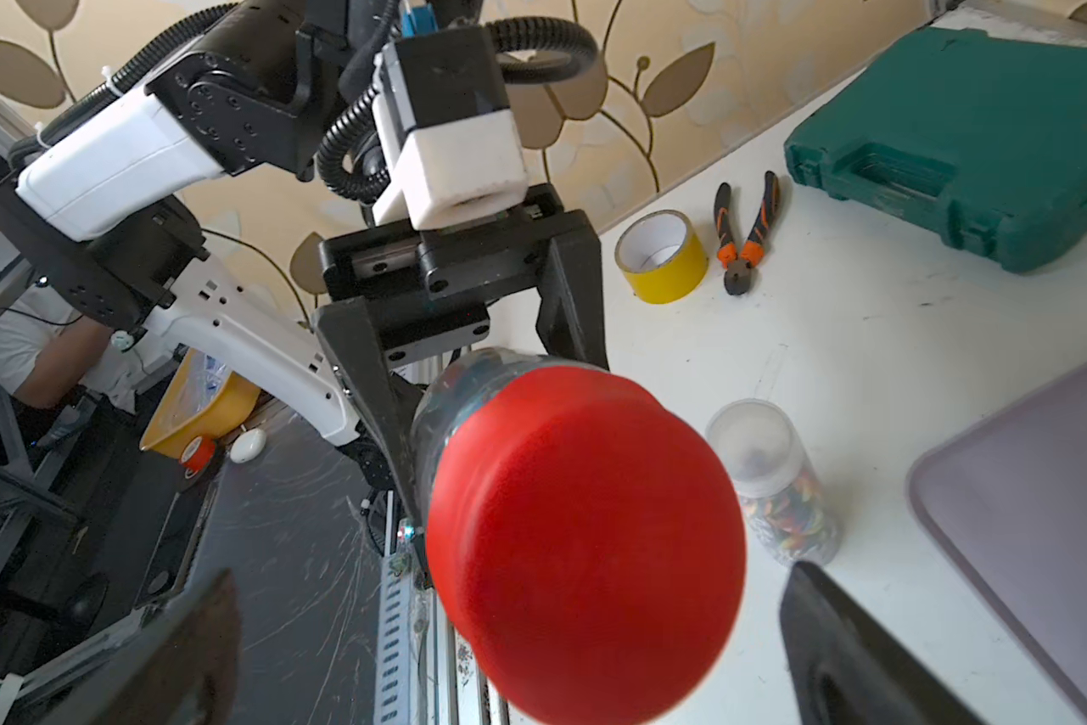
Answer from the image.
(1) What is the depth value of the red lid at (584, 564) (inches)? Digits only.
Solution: 4.1
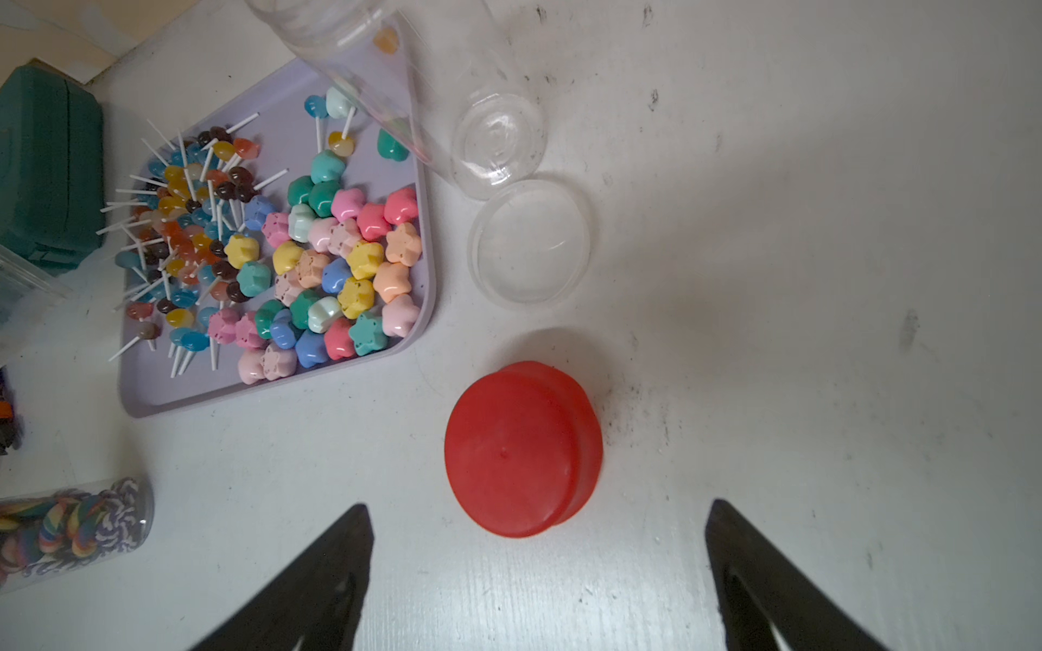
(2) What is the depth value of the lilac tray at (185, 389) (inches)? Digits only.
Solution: 11.2
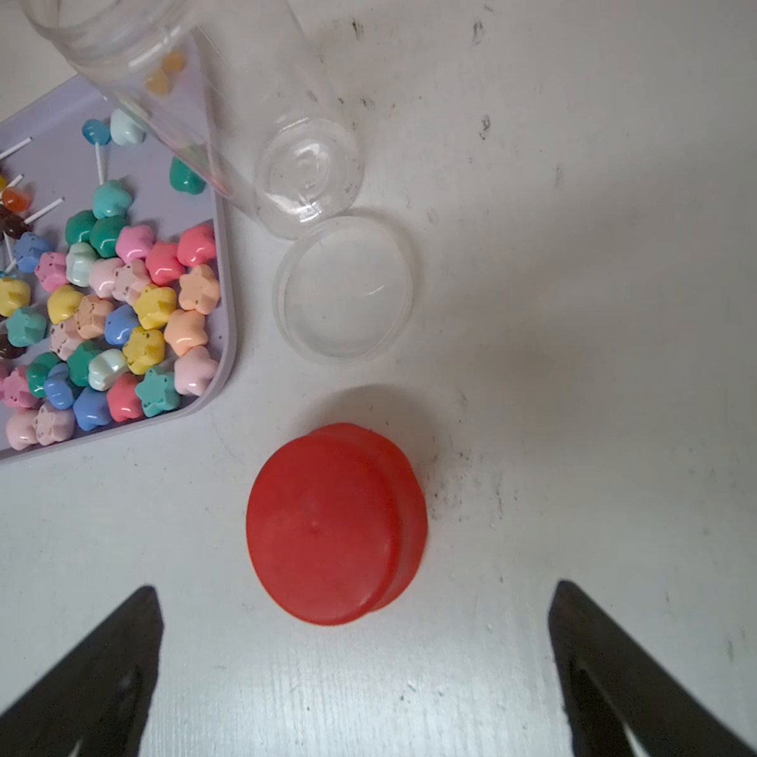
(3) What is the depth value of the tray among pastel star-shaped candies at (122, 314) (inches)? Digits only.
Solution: 9.1
